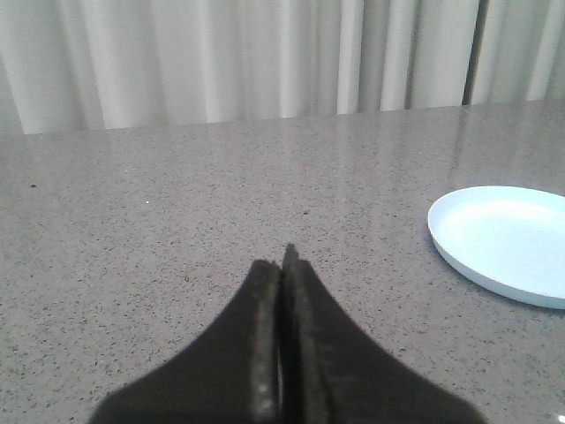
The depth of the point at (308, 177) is 22 inches.
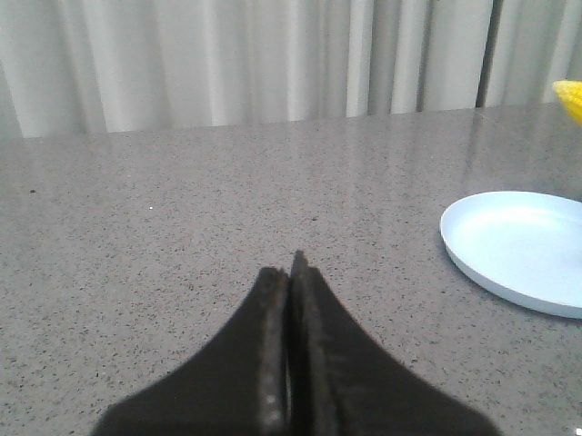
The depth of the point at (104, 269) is 16 inches.
